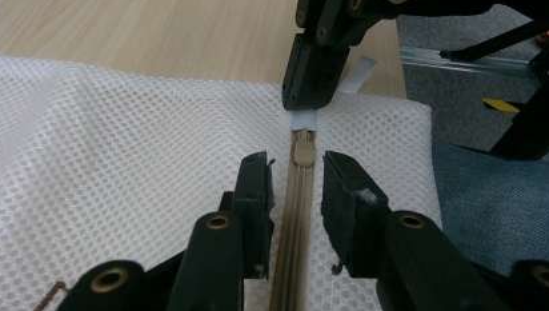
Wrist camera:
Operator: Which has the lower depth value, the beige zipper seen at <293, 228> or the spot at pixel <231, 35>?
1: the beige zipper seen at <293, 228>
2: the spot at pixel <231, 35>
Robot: 1
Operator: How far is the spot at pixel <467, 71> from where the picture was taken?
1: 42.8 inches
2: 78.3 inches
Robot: 1
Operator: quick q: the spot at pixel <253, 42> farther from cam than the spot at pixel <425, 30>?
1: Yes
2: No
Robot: 2
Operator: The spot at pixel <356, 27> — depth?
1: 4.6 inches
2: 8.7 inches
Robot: 1
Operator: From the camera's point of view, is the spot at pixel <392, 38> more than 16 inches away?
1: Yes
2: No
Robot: 2
